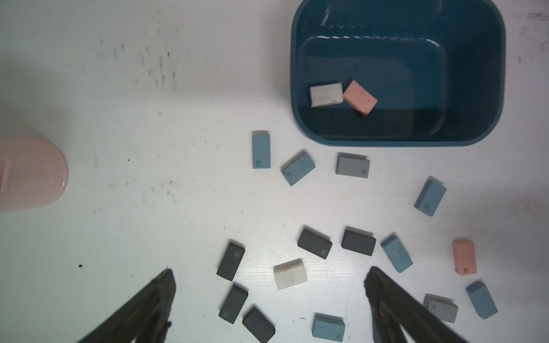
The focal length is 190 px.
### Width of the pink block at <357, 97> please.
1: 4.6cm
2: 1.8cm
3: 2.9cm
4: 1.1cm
3

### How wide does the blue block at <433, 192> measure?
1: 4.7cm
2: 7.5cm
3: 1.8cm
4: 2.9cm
4

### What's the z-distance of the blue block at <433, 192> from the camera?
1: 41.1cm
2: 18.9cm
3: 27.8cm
3

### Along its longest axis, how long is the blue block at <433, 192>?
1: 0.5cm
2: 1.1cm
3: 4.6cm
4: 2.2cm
3

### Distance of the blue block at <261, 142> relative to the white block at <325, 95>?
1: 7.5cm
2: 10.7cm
2

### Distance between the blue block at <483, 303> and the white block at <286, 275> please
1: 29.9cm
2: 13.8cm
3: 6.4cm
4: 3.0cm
1

